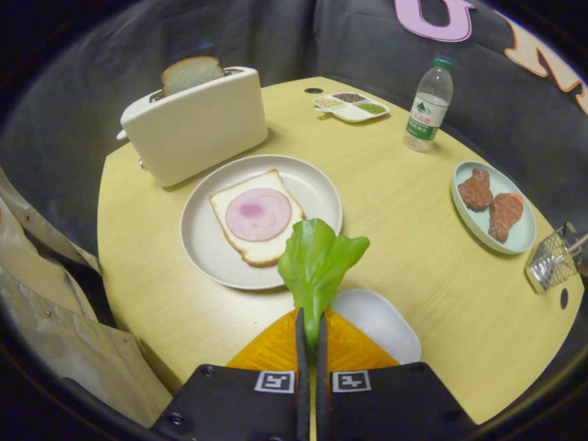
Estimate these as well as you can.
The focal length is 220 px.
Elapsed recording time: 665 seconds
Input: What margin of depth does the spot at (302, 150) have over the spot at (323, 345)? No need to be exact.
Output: 0.28m
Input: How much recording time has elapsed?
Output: The elapsed recording time is 665 seconds.
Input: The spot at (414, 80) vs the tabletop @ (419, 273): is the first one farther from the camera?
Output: Yes
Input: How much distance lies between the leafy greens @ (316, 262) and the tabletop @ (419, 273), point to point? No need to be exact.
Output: 0.17m
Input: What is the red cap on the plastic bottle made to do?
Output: The bottle's cap is green, not red; it seals the bottle.
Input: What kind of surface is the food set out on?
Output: The food is set out on a round, light yellow wood-toned table.
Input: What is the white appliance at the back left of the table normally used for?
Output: Toasting bread
